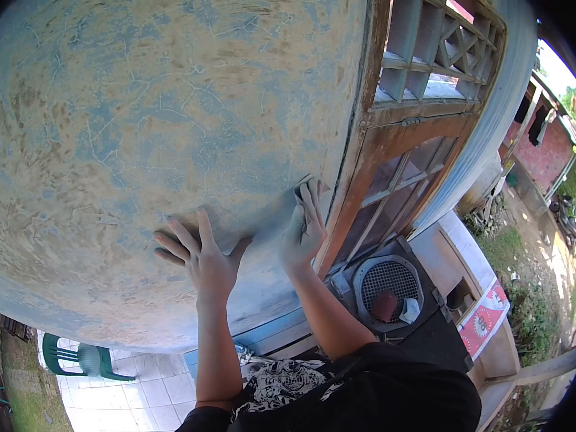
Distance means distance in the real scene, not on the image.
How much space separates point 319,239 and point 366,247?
1.15 m

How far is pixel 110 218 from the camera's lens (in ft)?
0.71

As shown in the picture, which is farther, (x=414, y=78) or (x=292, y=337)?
(x=292, y=337)

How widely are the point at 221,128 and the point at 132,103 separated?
98 millimetres

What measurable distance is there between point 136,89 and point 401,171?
0.57 meters

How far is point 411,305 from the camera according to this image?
755 mm

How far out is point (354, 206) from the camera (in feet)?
1.77

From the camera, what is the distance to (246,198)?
1.061 ft

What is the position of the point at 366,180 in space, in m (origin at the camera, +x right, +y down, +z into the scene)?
(0.174, -0.079, 0.468)

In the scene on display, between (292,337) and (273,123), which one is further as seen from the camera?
(292,337)

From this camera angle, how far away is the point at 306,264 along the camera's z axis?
1.227 feet

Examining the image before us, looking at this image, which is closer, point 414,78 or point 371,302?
point 414,78

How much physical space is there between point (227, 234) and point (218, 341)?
0.627 ft

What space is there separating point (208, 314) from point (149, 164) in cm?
26.1

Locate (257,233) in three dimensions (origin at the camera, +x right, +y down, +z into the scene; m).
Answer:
(-0.058, 0.033, 0.416)

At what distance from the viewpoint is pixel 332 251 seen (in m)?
0.73

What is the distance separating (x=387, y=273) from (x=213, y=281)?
2.562 feet

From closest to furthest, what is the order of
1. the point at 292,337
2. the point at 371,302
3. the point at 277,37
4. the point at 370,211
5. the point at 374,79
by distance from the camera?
the point at 277,37 → the point at 374,79 → the point at 370,211 → the point at 371,302 → the point at 292,337

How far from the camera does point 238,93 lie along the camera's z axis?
0.19 metres

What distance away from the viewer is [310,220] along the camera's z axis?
0.35 m

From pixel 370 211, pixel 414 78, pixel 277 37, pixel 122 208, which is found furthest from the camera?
pixel 370 211

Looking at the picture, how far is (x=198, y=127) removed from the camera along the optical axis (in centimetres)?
19.8

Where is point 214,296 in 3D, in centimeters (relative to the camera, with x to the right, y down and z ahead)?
(-12.0, 13.3, 33.6)
